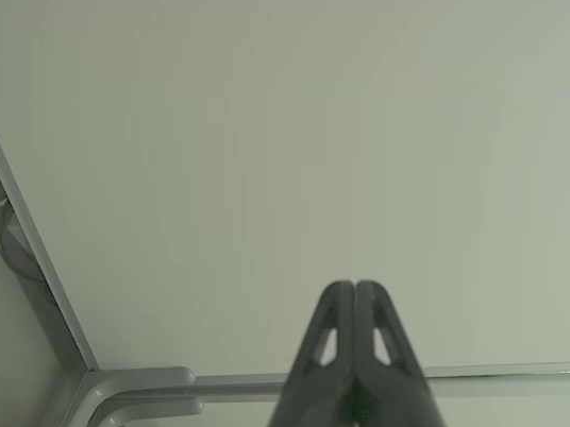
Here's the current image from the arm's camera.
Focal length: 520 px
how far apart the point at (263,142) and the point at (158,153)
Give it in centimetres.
13.9 centimetres.
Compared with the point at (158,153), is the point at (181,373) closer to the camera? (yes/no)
No.
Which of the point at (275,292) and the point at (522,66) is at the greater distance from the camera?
The point at (275,292).
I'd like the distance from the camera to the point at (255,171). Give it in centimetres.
72.1 centimetres.
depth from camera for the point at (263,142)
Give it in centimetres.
70.0 centimetres.
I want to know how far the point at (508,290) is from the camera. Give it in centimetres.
76.7 centimetres.
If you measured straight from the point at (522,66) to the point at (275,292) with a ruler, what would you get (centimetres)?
47.5 centimetres.
